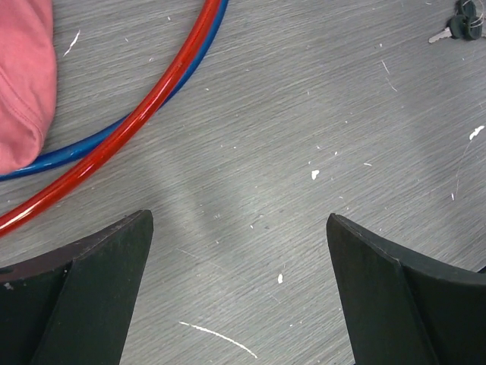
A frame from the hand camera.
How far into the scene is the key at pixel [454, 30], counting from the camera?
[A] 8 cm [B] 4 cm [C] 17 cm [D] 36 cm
[D]

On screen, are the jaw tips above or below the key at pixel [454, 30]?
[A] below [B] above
[A]

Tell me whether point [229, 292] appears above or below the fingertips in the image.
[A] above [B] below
[B]

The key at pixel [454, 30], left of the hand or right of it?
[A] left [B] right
[B]

